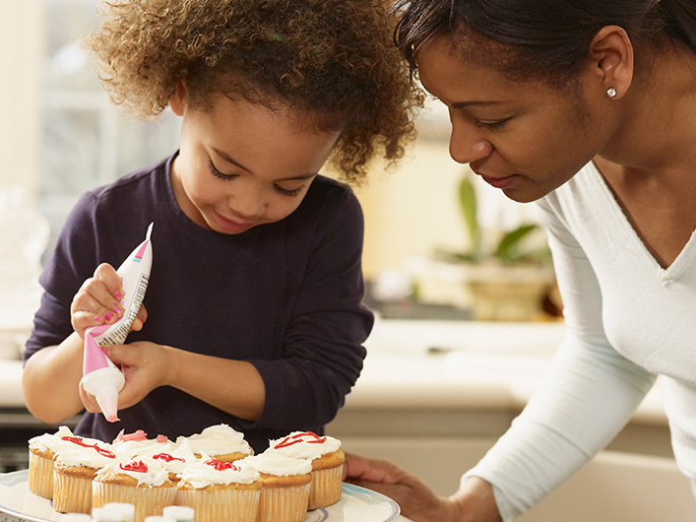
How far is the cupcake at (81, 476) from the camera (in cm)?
166.5
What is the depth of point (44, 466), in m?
1.71
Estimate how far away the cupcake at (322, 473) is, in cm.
176.0
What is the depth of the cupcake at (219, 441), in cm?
176.6
